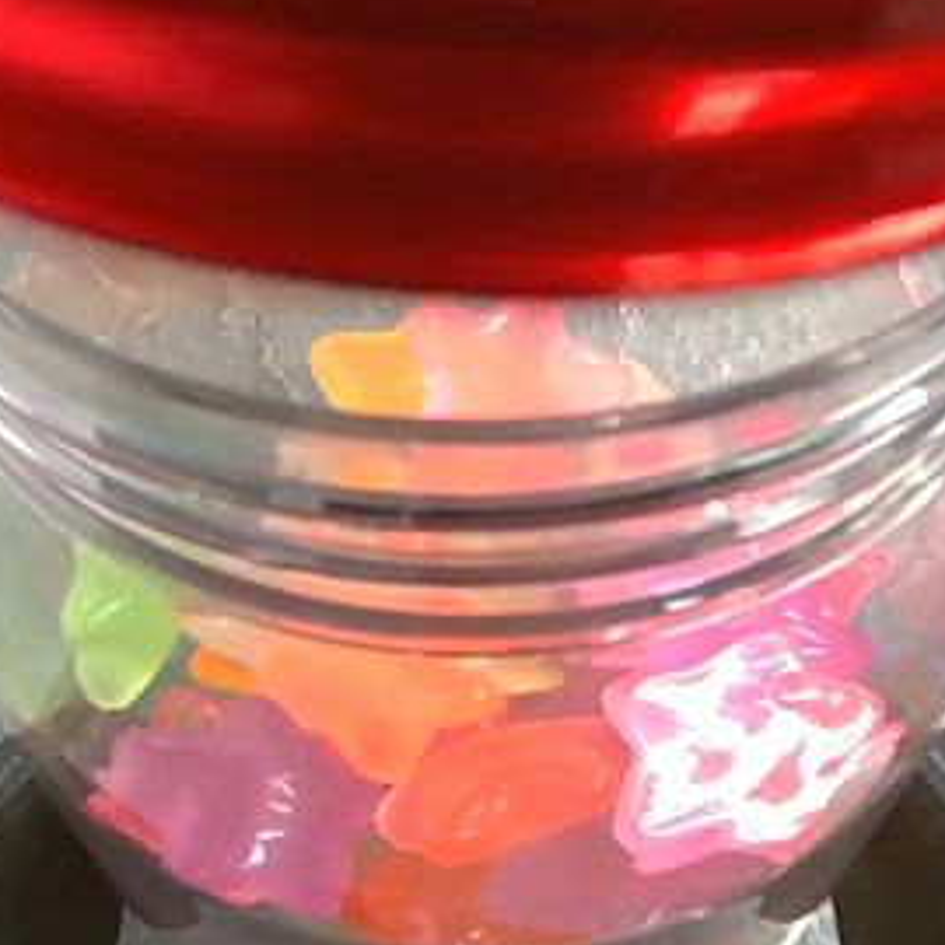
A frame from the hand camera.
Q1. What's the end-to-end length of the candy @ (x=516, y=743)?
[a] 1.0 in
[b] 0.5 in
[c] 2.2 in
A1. [b] 0.5 in

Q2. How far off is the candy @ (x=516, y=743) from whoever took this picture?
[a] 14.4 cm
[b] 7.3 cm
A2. [b] 7.3 cm

